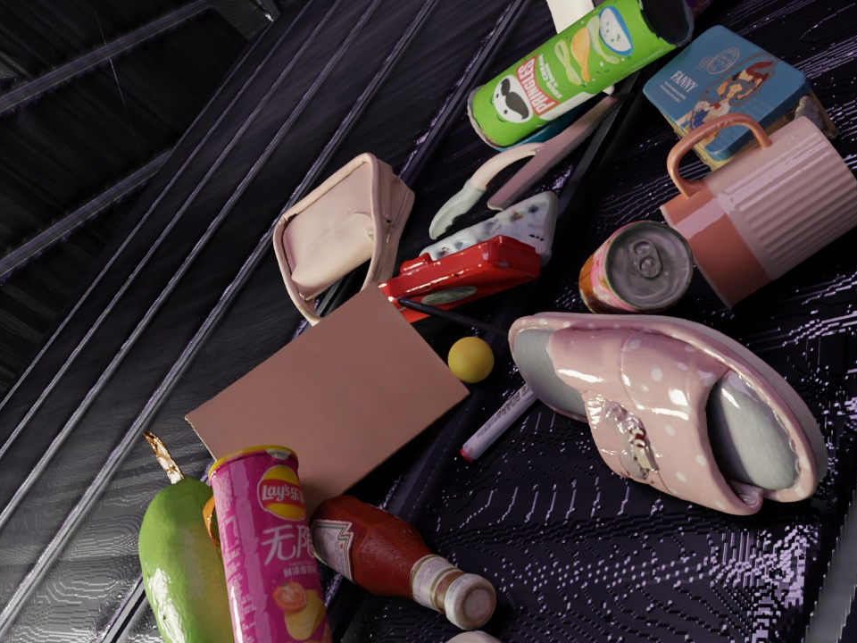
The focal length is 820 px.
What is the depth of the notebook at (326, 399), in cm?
72.7
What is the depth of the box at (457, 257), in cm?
79.9
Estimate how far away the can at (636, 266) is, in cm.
56.3
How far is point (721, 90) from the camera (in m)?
0.631
